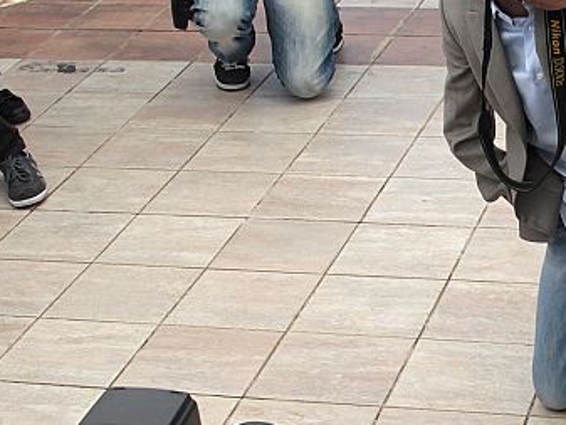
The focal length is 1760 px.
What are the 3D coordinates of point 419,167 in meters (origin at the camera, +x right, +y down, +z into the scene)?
(0.46, -0.15, 6.00)

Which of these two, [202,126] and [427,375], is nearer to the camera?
[427,375]

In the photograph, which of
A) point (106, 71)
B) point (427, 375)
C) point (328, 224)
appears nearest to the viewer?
point (427, 375)

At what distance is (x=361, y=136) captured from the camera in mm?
6299

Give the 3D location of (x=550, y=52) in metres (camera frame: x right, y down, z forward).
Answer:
(0.60, -0.36, 3.91)

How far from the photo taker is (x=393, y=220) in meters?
5.59

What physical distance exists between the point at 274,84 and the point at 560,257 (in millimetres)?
2876

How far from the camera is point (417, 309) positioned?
499cm

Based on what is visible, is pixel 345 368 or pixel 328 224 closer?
pixel 345 368

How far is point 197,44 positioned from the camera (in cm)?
750

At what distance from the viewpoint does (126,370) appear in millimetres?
4790

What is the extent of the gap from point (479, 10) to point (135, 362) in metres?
1.47

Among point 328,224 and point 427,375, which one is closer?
point 427,375

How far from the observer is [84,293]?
527cm

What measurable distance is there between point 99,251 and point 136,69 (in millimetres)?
1813

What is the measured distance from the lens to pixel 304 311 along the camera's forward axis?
5033 millimetres

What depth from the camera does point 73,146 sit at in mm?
6462

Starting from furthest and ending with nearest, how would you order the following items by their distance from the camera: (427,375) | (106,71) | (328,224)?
(106,71), (328,224), (427,375)

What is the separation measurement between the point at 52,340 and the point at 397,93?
218 cm

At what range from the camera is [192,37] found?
760 cm

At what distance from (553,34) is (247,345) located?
4.66ft

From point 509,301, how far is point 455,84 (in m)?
0.99

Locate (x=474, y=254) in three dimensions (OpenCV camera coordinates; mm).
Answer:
(578, 127, 5294)
